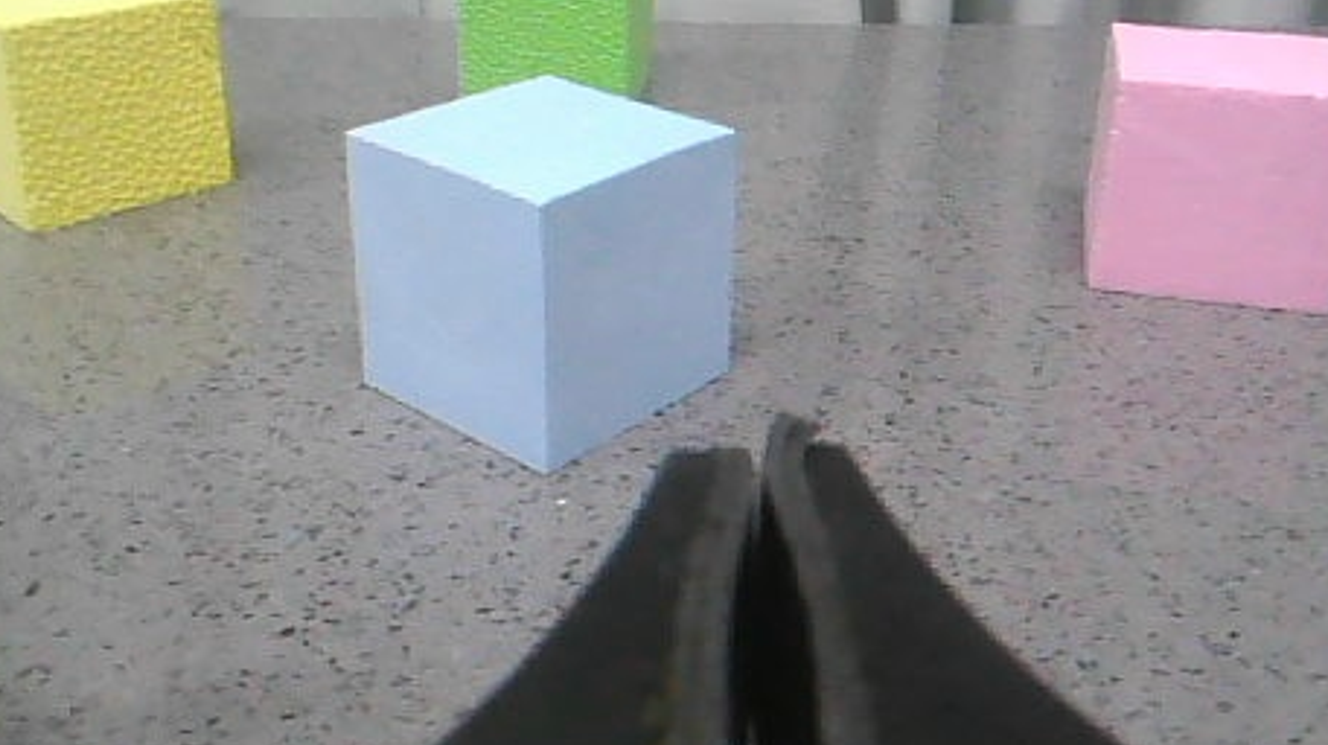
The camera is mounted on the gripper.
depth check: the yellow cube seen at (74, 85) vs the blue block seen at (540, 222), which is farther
The yellow cube.

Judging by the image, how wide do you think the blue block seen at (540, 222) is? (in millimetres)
81 mm.

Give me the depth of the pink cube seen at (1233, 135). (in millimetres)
362 mm.

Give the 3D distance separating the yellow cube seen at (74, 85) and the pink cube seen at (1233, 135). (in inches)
12.2 in.

